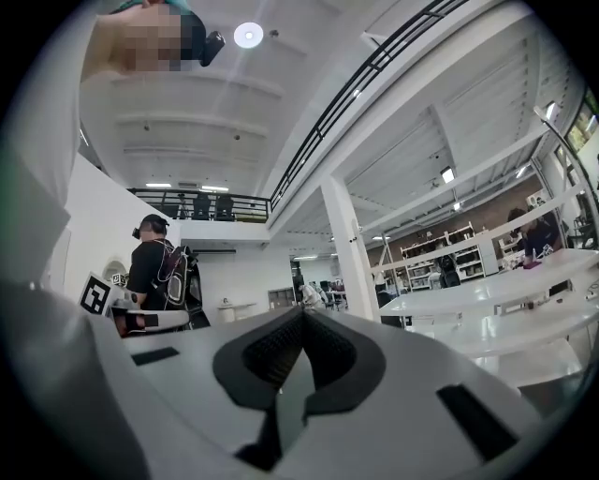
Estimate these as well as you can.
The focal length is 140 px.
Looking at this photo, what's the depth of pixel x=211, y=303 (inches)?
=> 140.4
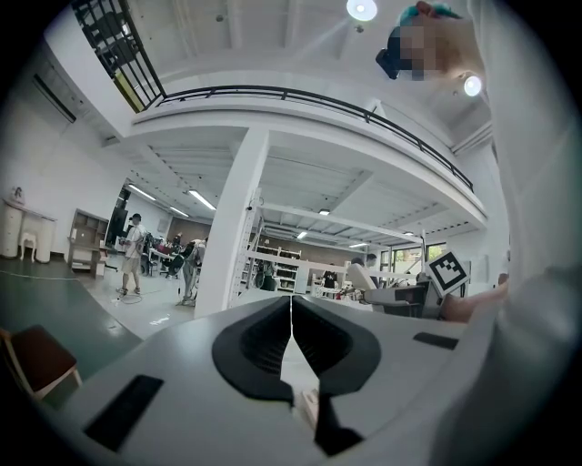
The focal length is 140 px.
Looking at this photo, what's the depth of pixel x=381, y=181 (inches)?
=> 76.8
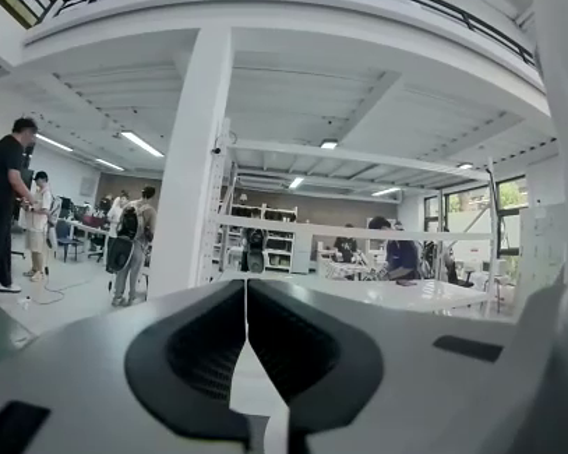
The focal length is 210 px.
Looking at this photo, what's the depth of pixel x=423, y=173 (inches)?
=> 56.6
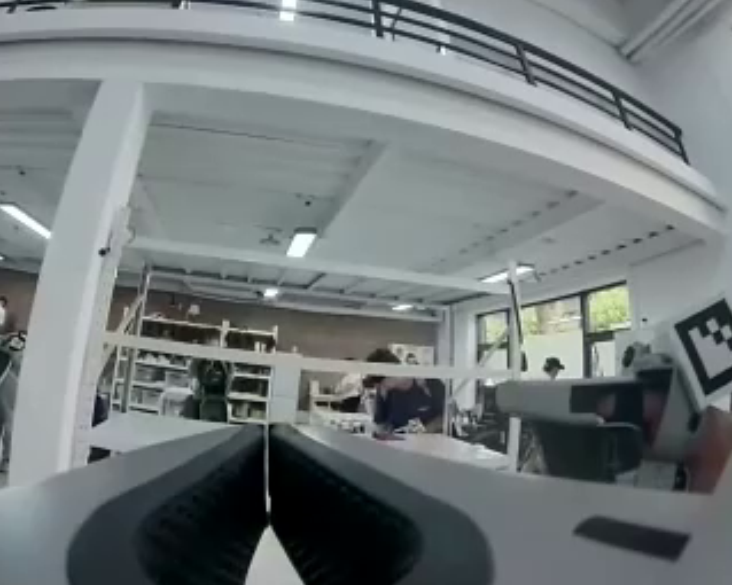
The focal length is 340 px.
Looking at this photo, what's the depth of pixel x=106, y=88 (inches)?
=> 45.2
